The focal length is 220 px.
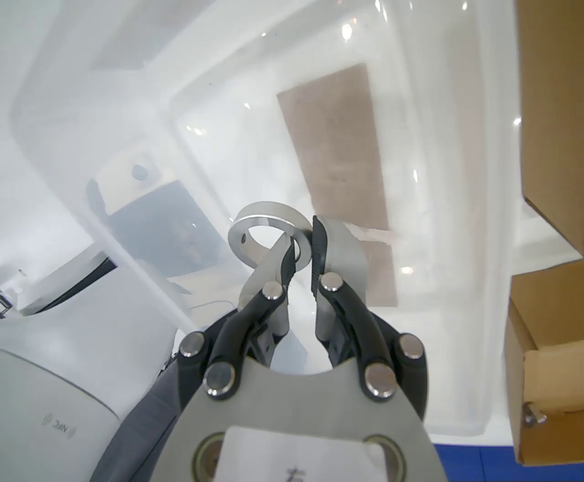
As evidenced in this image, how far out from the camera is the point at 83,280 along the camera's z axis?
0.30 meters

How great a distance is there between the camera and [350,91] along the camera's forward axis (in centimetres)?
13.9

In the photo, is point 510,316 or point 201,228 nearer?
point 510,316

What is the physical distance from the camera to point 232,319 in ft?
0.25

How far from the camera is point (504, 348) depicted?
0.757 ft

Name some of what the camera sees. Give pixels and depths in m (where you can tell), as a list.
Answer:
- brown card (339, 170): 0.168 m
- clear plastic tray (461, 292)
- flat metal ring (266, 221)

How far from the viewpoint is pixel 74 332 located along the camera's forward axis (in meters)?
0.25

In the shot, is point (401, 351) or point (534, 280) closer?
point (401, 351)

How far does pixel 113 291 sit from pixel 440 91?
445 mm

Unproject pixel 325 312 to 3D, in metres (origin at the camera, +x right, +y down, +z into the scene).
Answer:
(0.010, 0.033, 0.087)

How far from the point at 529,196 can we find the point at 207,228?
0.27 m

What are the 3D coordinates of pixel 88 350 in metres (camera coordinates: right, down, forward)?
(-0.271, 0.153, 0.246)

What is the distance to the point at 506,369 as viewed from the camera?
0.800ft

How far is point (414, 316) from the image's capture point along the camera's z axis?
234 mm

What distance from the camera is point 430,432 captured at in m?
0.40

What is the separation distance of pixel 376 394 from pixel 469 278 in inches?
7.51

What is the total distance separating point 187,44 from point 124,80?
0.219 ft

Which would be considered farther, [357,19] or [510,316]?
[510,316]
